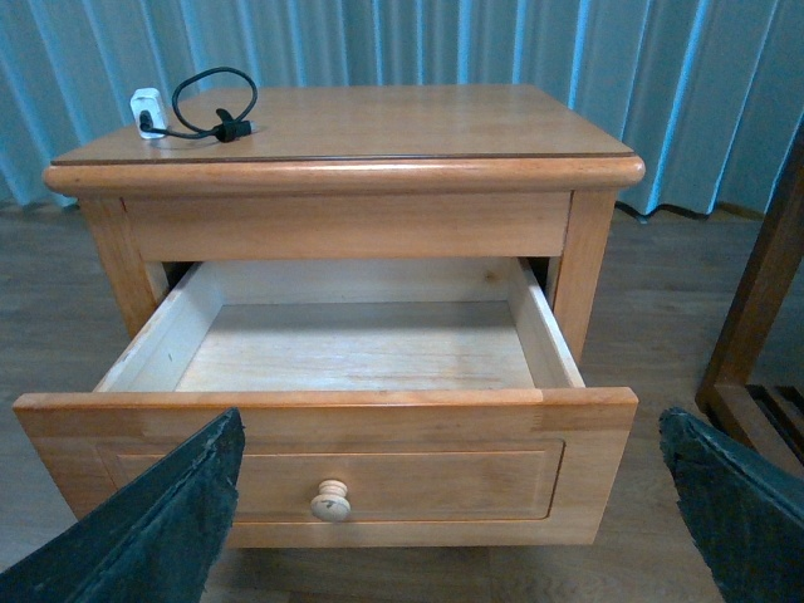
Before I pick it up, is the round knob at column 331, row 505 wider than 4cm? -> no
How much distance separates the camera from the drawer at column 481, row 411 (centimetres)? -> 29.2cm
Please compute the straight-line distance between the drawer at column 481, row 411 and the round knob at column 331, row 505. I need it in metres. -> 0.110m
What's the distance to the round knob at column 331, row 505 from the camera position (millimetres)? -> 307mm
